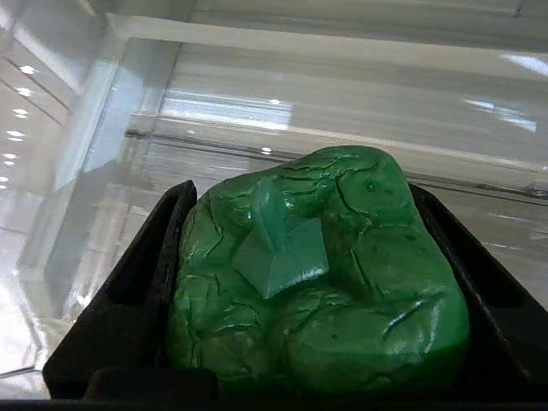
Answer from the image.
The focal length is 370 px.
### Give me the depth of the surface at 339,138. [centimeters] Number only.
31

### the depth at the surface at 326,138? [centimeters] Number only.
31

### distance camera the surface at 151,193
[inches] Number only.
14

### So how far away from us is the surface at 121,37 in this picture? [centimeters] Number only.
30

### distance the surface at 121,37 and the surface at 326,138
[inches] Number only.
7

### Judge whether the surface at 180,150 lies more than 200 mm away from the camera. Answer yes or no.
Yes

